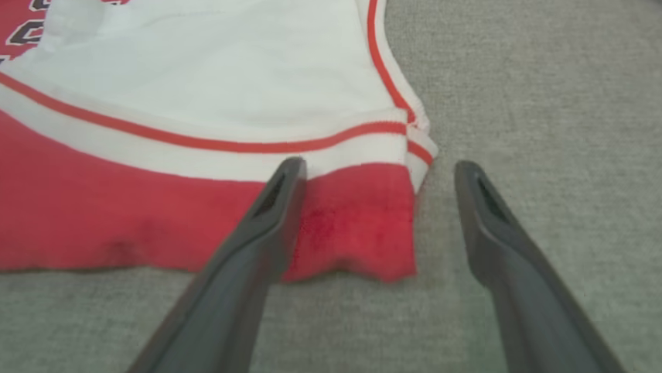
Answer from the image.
Prompt: Could you estimate how far the garment near (162,76) is from the camera (meters)?
Response: around 0.149 m

Prompt: I want to know how far the point at (41,285) is from the camera. Report lengths in meters.
Response: around 0.120 m

Prompt: What's the camera's distance to the point at (633,361) (meters)?
Response: around 0.082 m

Prompt: Camera-to-point at (71,88) range (meters)?
Response: around 0.150 m

Prompt: For this image, determine the depth of the point at (53,182). Report lengths in meters.
Response: around 0.133 m

Prompt: How far is the garment near (162,76) located from the point at (319,55) (meters)?
Response: around 0.060 m

Prompt: What is the depth value of the point at (319,55) (meters)?
Response: around 0.147 m

Prompt: What's the depth of the point at (336,32) in this frame (meters)?
Response: around 0.154 m

